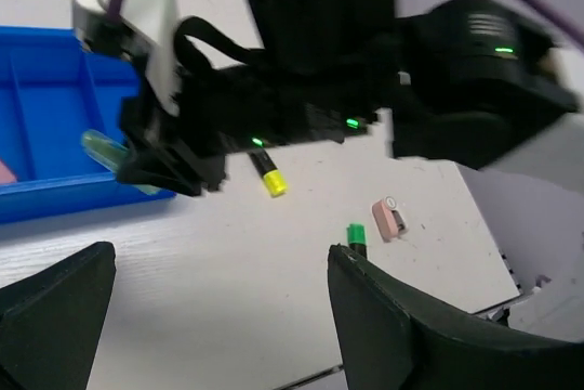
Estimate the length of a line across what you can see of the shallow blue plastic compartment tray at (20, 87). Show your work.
True size ≈ 20.7 cm
Edge pixels: (34, 29), (34, 217)
Apparent size = 217 − 29 = 188 px
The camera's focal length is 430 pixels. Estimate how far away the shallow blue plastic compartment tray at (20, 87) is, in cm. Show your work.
Depth = focal length × true size ÷ apparent size = 430 × 20.7 ÷ 188 = 47.3 cm
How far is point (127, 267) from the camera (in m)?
0.488
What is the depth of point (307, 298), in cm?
57.1
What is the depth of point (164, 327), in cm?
47.7
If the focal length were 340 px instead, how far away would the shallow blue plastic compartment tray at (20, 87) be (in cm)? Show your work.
Depth = focal length × true size ÷ apparent size = 340 × 20.7 ÷ 188 = 37.4 cm
